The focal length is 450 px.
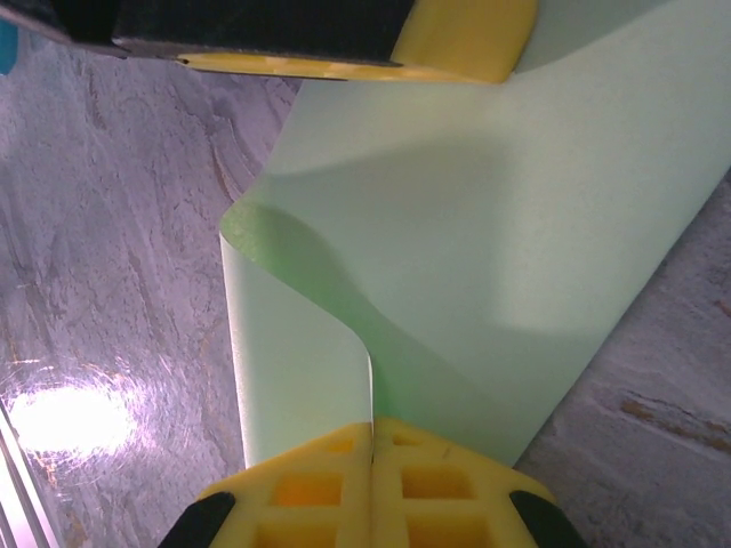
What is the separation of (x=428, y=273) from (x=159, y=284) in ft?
0.352

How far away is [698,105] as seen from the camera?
7.4 cm

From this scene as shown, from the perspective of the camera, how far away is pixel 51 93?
221 millimetres

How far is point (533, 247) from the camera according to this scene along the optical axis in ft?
0.288

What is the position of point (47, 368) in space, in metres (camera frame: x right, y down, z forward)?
(-0.154, 0.045, 0.212)

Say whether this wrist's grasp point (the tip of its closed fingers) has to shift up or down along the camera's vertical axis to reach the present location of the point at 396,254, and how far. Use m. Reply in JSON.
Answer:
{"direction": "up", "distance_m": 0.040}

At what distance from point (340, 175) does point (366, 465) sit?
72mm

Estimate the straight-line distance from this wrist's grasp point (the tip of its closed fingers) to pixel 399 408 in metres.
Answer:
0.013

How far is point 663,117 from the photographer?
0.076 m

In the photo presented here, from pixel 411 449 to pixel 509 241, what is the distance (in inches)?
1.76

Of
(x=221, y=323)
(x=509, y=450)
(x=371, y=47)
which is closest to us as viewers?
(x=371, y=47)

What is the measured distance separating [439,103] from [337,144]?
0.029m

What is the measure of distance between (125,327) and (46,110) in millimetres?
135

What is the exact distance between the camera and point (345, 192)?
0.376 ft

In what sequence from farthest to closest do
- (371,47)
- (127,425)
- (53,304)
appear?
(53,304) → (127,425) → (371,47)

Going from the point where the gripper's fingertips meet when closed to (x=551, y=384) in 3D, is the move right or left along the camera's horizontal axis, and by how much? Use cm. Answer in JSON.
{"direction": "right", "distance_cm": 3.4}

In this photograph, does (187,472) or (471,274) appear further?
(187,472)

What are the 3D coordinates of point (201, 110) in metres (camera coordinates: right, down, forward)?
(-0.056, -0.056, 0.150)

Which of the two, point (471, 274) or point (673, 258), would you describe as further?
point (471, 274)

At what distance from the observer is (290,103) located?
0.127m

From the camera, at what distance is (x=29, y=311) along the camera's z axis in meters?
0.227

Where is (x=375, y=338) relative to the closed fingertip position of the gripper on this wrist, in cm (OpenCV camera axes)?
(0.1, -2.0, 1.5)

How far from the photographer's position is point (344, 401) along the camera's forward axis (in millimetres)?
112

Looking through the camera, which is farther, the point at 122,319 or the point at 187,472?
the point at 122,319

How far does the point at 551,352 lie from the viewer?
85 mm

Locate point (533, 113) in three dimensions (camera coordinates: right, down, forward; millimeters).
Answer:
(33, -32, 88)

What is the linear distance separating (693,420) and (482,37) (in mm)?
72
